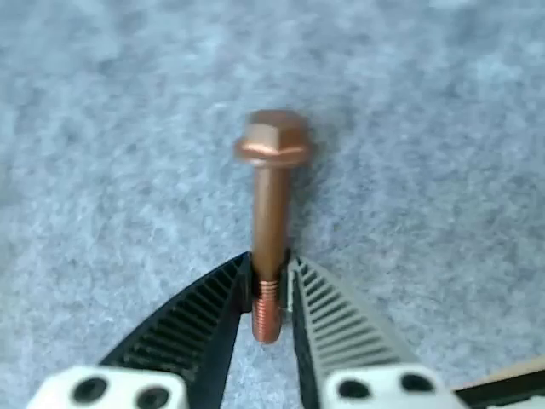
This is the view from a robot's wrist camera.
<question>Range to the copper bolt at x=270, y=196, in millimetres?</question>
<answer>That's 99 mm.</answer>
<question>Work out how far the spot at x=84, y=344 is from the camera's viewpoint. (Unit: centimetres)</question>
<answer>That's 13.2 cm.</answer>
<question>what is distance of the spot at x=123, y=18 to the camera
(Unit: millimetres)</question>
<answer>Around 88 mm.</answer>
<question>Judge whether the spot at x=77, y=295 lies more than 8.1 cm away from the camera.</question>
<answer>Yes</answer>
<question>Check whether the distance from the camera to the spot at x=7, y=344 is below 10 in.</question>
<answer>Yes</answer>
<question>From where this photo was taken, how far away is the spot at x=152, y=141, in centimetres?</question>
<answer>I'd say 10.1 cm.</answer>
